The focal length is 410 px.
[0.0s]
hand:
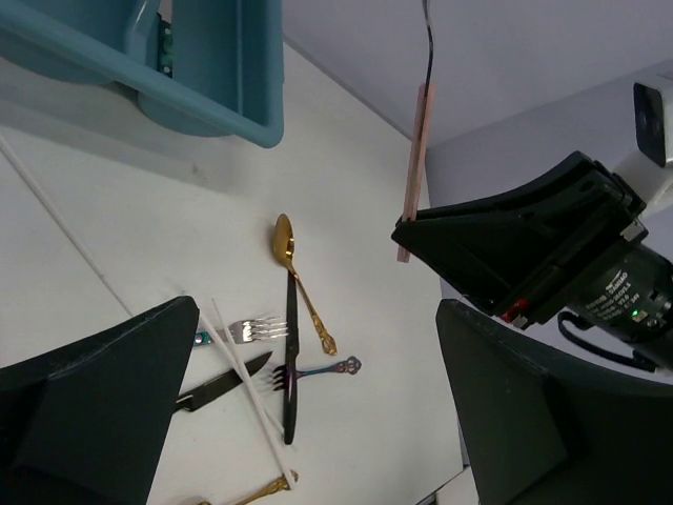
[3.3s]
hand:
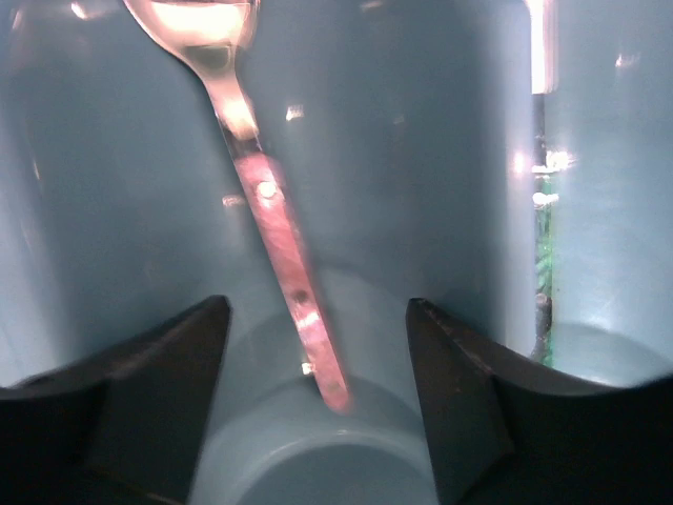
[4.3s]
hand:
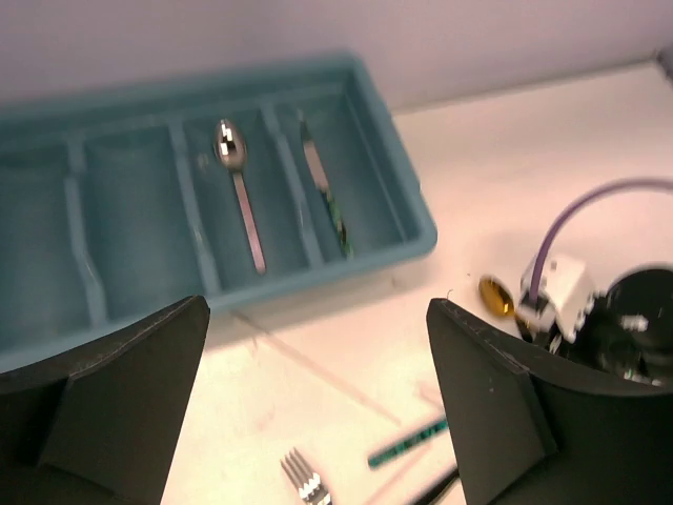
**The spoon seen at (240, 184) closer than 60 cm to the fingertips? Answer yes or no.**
yes

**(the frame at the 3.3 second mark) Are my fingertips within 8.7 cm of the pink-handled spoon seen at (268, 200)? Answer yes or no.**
yes

